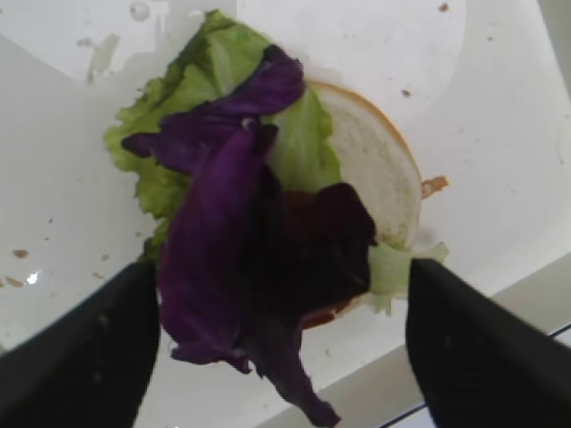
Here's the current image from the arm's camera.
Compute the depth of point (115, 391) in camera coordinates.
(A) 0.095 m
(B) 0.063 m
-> A
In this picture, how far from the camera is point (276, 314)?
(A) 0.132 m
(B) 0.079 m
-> A
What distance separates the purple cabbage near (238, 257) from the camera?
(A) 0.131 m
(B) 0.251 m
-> A
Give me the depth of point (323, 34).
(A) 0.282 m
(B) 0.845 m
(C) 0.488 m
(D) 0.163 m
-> D
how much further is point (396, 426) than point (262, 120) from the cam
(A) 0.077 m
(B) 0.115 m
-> B
